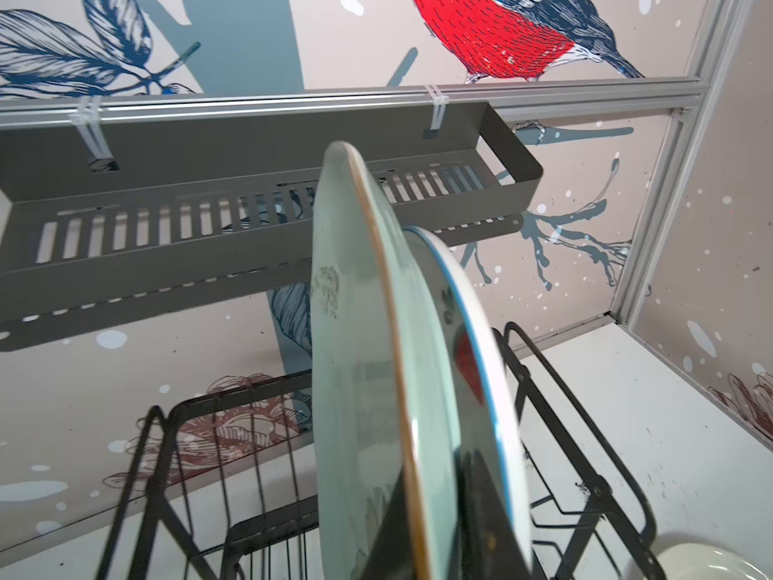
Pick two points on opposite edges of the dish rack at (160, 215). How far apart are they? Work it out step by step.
Real size: about 13.5 cm
Edges: (203, 118), (244, 294)
Size in pixels = sqrt((244 - 203)^2 + (294 - 118)^2) = 181 px
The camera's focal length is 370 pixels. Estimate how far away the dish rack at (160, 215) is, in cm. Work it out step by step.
Distance from the camera = focal length * real size / size in pixels = 370 * 13.5 / 181 = 27.6 cm
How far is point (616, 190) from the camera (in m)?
0.637
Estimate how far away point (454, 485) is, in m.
0.075
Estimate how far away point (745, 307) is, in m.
0.583
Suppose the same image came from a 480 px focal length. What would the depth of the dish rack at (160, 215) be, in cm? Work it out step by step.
Distance from the camera = focal length * real size / size in pixels = 480 * 13.5 / 181 = 35.8 cm
